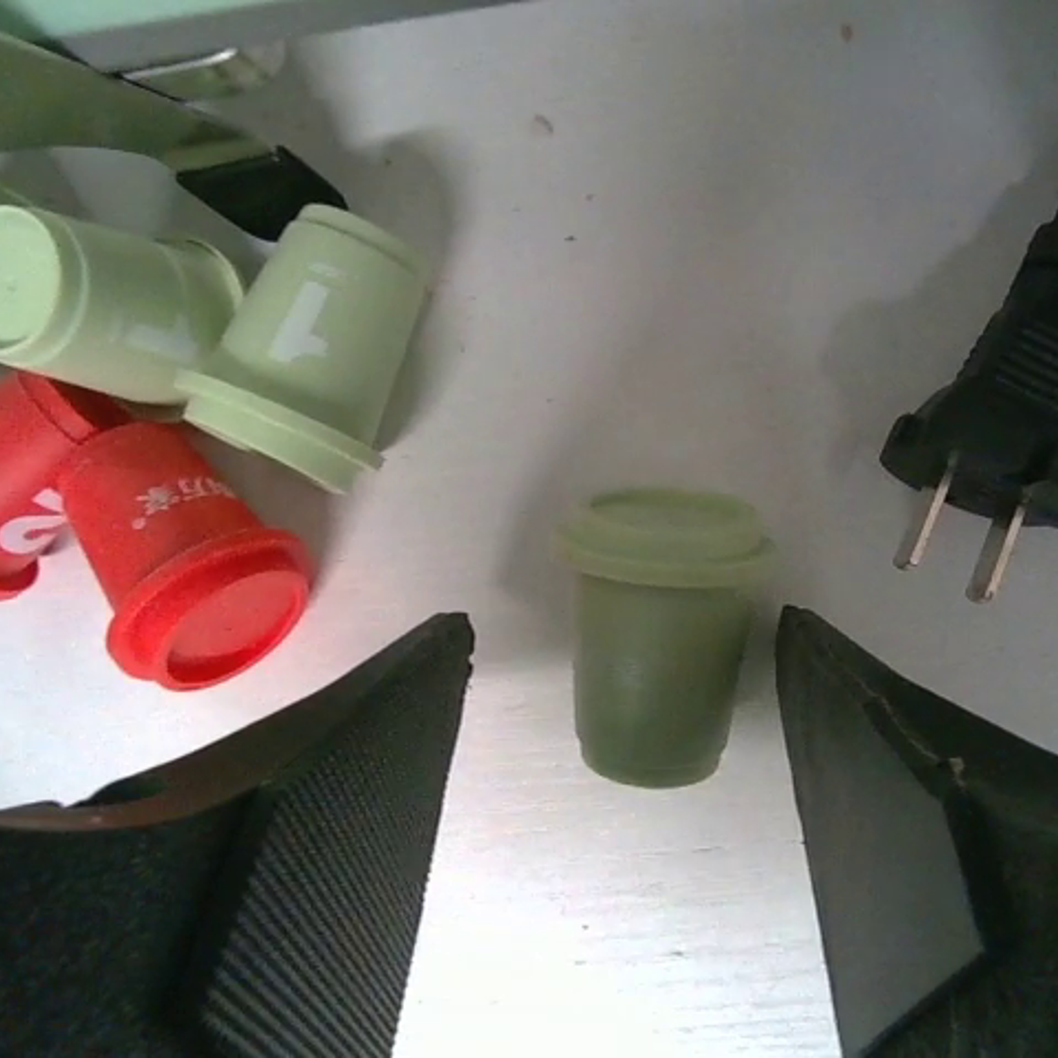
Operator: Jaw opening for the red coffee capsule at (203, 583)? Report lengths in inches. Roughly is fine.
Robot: Probably around 1 inch.
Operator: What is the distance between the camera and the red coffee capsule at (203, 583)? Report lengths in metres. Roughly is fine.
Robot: Roughly 0.14 metres.
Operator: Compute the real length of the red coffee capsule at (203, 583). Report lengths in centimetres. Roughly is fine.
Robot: About 5 centimetres.
